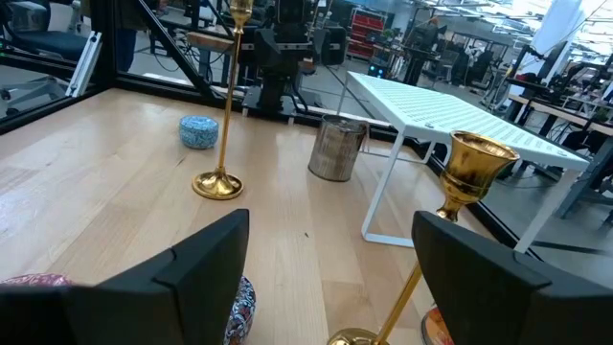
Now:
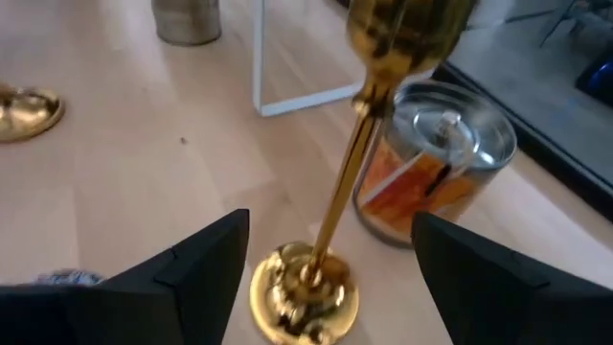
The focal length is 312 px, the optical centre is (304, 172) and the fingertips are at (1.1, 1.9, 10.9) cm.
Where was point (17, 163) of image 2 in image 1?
[208, 210]
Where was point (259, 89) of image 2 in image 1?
[368, 222]
